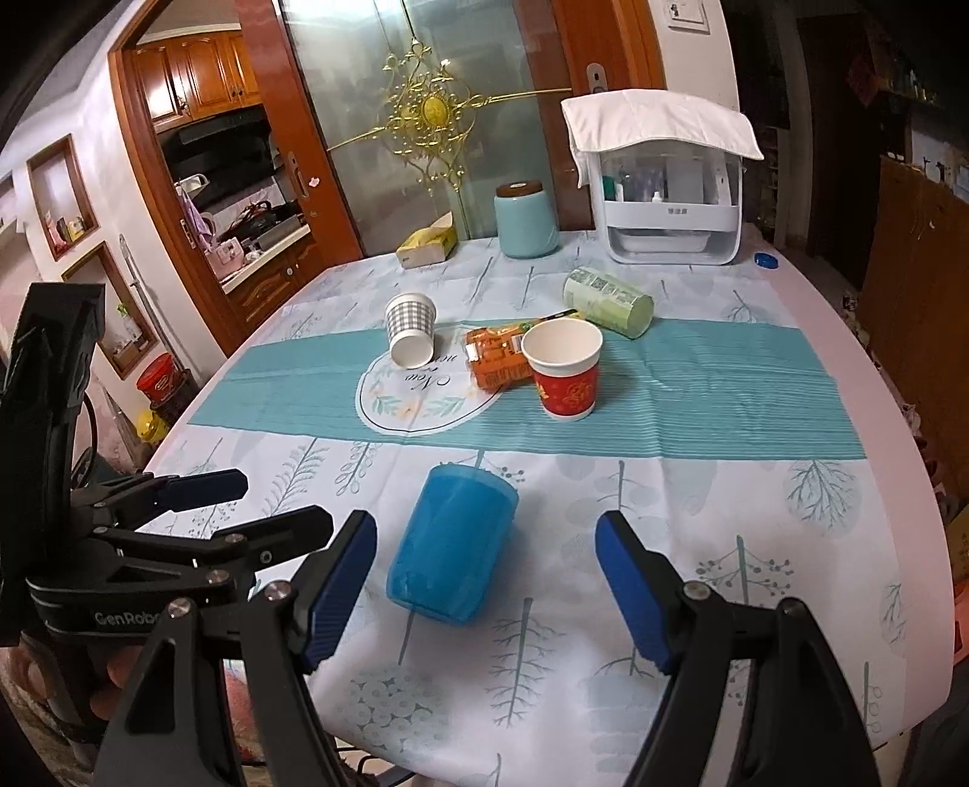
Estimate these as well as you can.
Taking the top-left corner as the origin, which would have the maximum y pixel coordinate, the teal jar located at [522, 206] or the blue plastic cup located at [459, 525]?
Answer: The blue plastic cup
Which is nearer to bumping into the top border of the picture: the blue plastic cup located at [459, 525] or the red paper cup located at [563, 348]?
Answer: The red paper cup
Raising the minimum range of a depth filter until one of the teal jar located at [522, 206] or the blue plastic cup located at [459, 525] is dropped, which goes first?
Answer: The blue plastic cup
